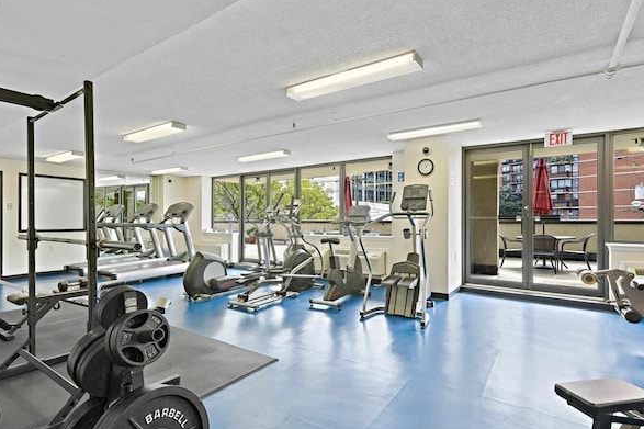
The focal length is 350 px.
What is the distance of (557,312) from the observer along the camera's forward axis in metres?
4.59

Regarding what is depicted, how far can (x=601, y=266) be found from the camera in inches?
192

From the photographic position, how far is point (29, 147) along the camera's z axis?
2855 mm

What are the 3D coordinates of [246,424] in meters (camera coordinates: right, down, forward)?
(-0.47, 1.29, 2.16)

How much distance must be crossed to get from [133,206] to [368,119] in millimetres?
7873

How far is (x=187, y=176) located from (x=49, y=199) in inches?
121

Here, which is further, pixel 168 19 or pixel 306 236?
pixel 306 236

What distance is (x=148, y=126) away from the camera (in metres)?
4.77

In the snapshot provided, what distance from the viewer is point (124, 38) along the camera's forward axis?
2.42 meters

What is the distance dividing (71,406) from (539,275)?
6.44 m

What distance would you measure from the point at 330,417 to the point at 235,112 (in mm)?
3309

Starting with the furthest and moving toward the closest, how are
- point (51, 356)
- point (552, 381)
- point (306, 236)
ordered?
point (306, 236) → point (51, 356) → point (552, 381)

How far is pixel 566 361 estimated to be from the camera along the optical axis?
3008 millimetres

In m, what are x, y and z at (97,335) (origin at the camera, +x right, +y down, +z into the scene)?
(-1.09, 0.59, 1.72)

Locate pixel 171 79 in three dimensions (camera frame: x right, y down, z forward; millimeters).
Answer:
(-1331, -1196, 3155)

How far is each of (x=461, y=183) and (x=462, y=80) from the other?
300 centimetres

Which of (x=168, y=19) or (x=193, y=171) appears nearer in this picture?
(x=168, y=19)

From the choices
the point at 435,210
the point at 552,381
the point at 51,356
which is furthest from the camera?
the point at 435,210

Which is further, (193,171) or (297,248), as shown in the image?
(193,171)

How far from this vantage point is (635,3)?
1.80 meters

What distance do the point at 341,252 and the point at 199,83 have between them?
14.6 ft

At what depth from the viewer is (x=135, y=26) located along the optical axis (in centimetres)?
226

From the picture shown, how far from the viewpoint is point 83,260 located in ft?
28.1
